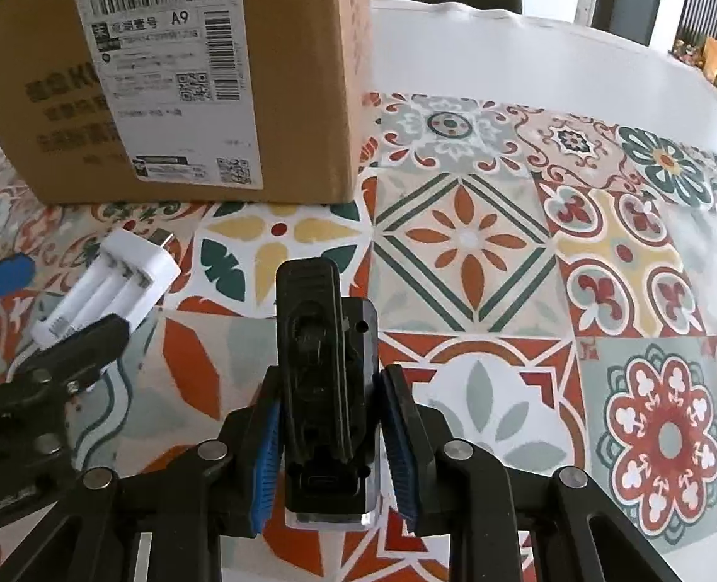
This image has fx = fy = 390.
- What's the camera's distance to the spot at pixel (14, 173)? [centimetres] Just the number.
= 24.8
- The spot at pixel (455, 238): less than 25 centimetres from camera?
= yes
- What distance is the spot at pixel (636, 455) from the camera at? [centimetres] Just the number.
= 11.8
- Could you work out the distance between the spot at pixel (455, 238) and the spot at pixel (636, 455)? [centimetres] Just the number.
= 13.0
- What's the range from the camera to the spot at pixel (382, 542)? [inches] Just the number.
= 4.3
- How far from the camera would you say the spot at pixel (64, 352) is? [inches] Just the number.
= 4.0
